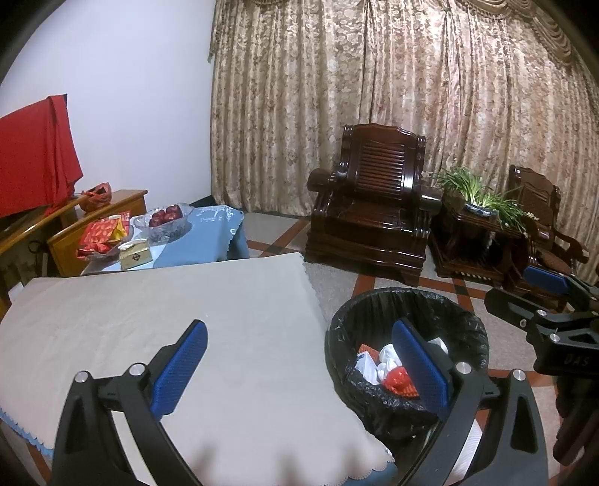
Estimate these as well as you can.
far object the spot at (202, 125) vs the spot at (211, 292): spot at (202, 125)
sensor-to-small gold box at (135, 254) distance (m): 0.6
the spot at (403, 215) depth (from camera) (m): 1.5
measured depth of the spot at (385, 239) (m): 1.3
